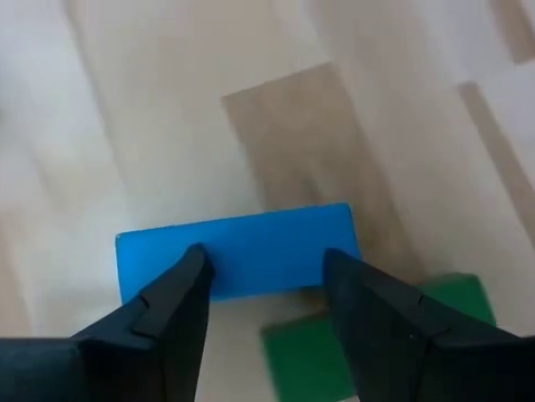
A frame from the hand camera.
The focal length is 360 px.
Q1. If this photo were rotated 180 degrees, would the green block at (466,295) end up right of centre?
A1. No

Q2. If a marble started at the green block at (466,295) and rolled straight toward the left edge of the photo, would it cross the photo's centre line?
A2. Yes

